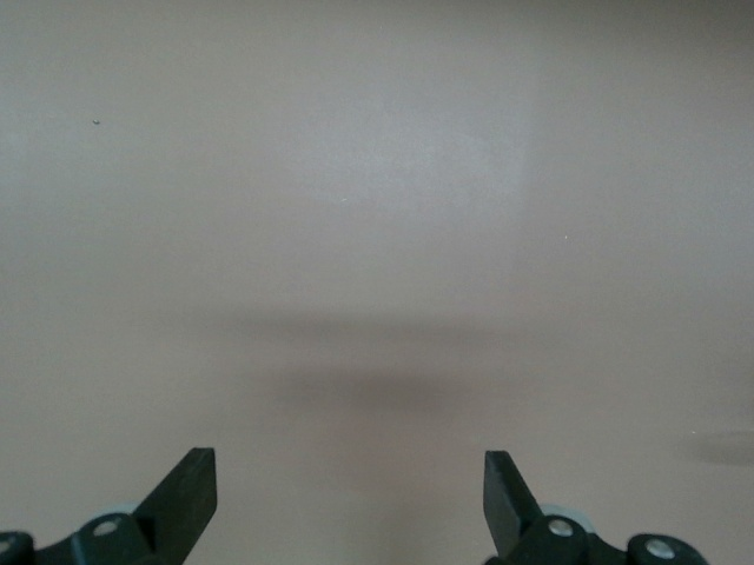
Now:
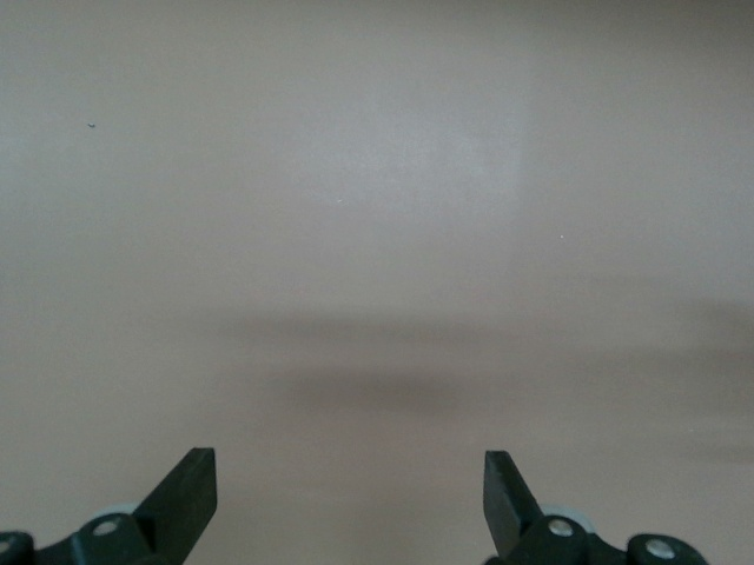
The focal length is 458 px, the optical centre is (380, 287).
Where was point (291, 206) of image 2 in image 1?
[295, 205]
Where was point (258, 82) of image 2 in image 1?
[263, 81]
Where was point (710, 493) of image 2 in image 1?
[712, 495]
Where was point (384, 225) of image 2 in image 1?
[388, 224]
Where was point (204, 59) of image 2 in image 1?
[209, 57]
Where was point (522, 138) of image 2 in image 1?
[527, 138]
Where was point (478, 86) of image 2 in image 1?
[484, 86]
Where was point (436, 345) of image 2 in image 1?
[439, 345]
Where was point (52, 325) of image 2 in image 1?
[55, 322]
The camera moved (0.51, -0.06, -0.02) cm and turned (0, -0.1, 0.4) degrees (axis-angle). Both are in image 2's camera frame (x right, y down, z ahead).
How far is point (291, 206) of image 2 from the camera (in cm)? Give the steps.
In image 1: (295, 205)
Lens distortion: small
Without the rotation = (295, 205) rotated by (0, 0.1, -0.4) degrees = (295, 206)
Disparity in x = 295 − 291 = 4 px, too small to triangulate
Estimated depth ≈ 55.4 cm
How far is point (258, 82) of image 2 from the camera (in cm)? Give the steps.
In image 1: (263, 81)
Lens distortion: small
Without the rotation = (263, 81) rotated by (0, 0.1, -0.4) degrees = (262, 82)
Disparity in x = 262 − 258 = 4 px, too small to triangulate
Estimated depth ≈ 53.4 cm
